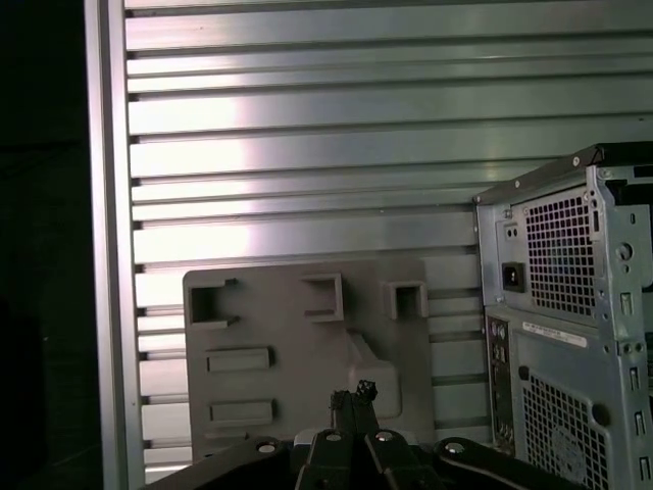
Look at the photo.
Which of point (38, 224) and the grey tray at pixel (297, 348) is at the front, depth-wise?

The grey tray at pixel (297, 348)

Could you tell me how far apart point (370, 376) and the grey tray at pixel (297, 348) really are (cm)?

14.6 centimeters

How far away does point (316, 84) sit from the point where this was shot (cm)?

37.7 centimeters

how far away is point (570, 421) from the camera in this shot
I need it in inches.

9.7 inches

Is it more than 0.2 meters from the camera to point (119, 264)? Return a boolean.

True

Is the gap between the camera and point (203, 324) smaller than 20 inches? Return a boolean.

True

